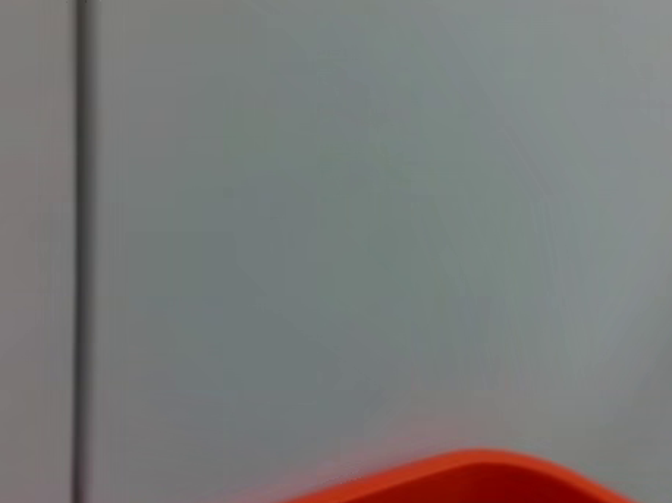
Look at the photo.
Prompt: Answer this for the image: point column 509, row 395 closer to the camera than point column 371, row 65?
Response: No

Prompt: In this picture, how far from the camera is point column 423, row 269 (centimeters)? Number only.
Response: 31.8

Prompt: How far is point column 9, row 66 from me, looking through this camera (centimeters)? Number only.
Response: 19.8

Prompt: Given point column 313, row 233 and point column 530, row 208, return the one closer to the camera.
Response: point column 313, row 233

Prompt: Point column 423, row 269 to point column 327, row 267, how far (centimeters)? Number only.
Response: 4.6

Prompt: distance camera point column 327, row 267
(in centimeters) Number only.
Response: 28.6

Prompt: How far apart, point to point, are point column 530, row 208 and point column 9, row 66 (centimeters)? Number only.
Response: 21.1

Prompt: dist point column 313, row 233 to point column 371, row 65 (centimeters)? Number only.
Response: 5.3

